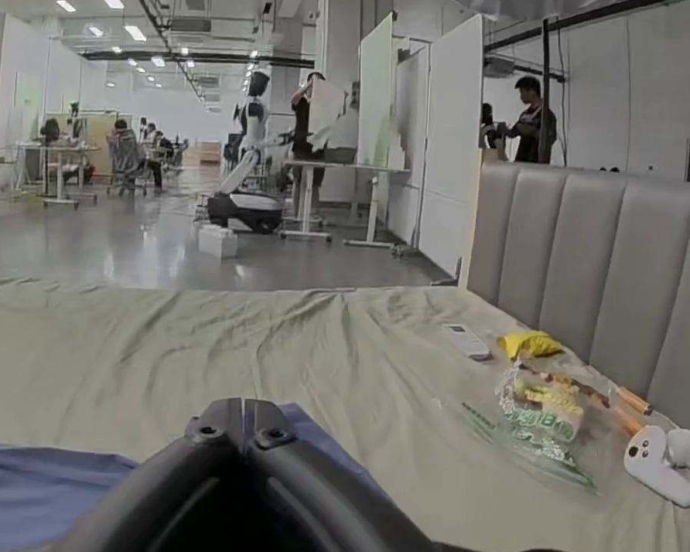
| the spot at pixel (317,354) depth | 30 in. |
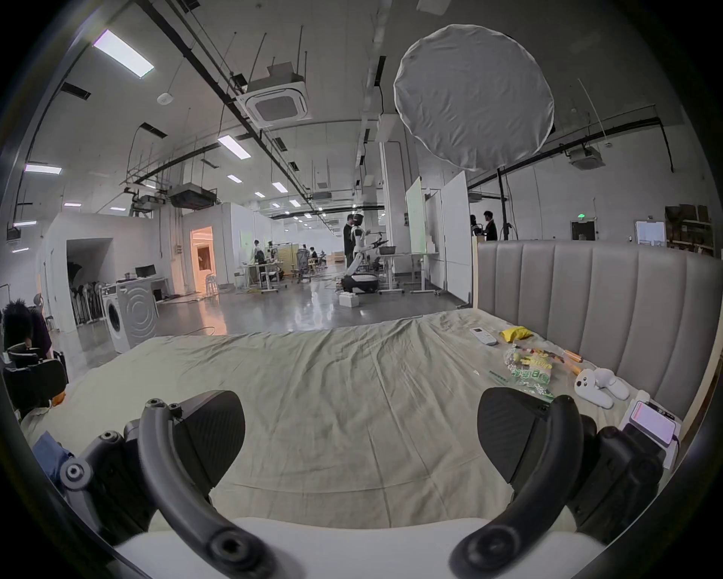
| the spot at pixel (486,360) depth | 22 in. |
